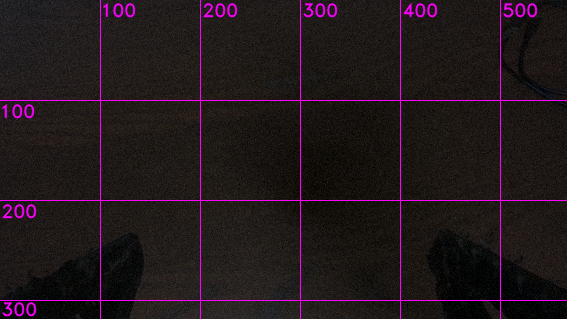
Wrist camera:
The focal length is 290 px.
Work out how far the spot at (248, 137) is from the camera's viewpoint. 33.5 cm
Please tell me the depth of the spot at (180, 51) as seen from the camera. 38.8 cm
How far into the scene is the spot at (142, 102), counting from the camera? 36.0 cm
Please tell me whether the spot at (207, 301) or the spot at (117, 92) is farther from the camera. the spot at (117, 92)
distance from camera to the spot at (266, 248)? 28.8 cm
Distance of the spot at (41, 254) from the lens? 29.4 cm
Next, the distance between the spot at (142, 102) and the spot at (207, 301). 24.7 cm
